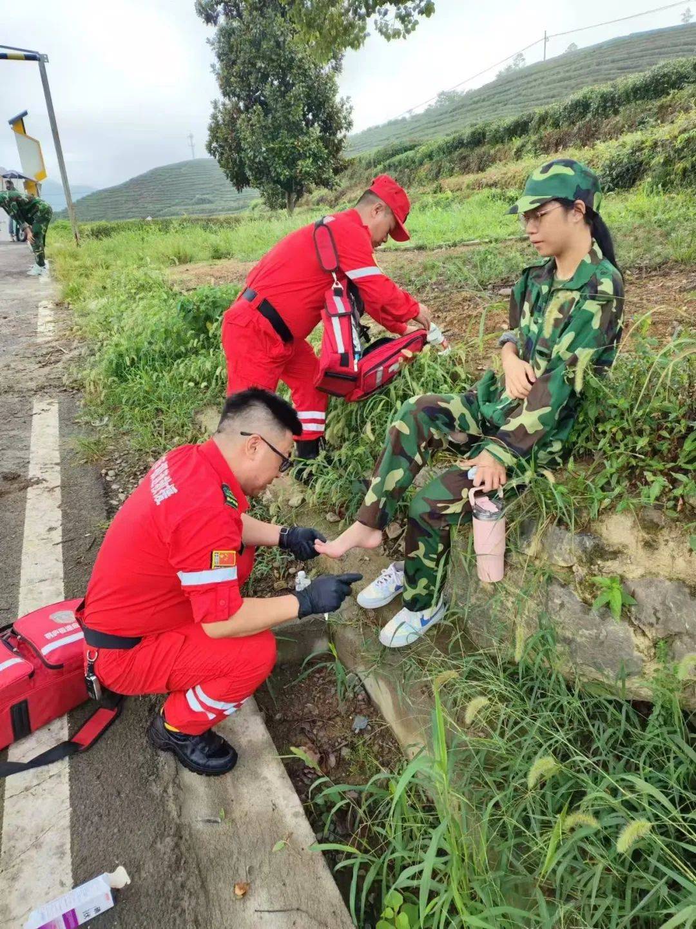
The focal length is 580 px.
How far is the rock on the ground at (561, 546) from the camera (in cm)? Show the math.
Endpoints: (520, 532), (602, 553)
True size ≈ 30.0 cm
Size in pixels = √((602 - 520)² + (553 - 532)²) = 85 px
Distance = focal length · true size / size in pixels = 580 · 30.0 / 85 = 204.7 cm
